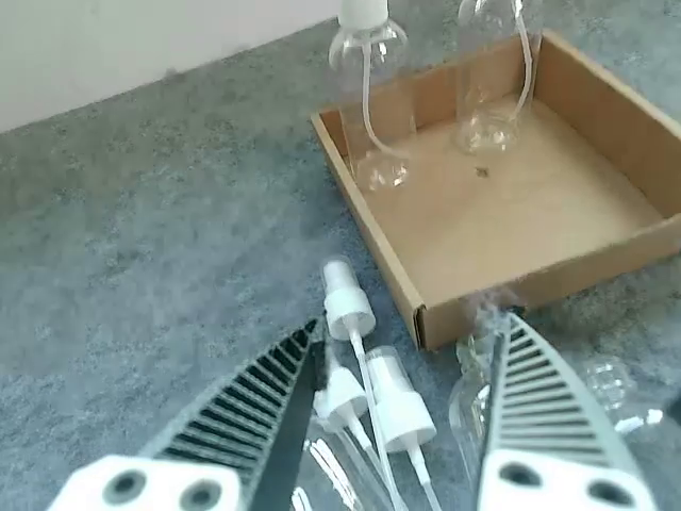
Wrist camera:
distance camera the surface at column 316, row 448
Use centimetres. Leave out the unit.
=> 21.1
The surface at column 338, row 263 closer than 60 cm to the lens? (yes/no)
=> Yes
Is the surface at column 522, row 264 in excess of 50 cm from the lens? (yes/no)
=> No
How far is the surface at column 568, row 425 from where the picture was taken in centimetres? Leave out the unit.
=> 8.7
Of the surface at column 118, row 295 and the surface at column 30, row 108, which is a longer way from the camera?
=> surface at column 30, row 108
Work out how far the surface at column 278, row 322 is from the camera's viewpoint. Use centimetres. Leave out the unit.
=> 25.3
